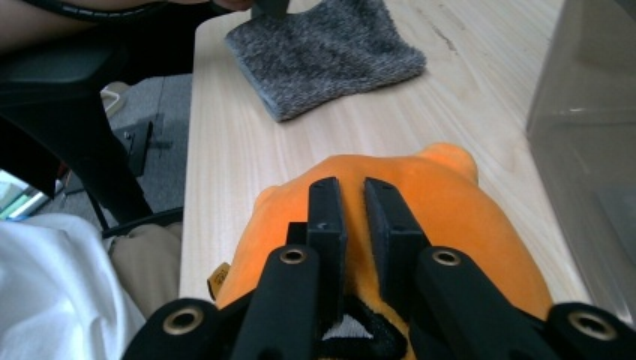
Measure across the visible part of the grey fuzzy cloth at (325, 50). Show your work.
Real span ≈ 14.2 cm
Edge pixels: (246, 77), (394, 27)
Span in pixels = √((394 - 246)² + (77 - 27)²) = 156 px
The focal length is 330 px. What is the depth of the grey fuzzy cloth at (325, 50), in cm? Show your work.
Distance = focal length × real span / span in pixels = 330 × 14.2 / 156 = 30.0 cm
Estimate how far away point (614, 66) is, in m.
0.14
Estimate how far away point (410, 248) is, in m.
0.07
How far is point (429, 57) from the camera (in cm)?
31.0
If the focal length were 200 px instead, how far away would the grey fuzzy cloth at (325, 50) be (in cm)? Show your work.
Distance = focal length × real span / span in pixels = 200 × 14.2 / 156 = 18.2 cm
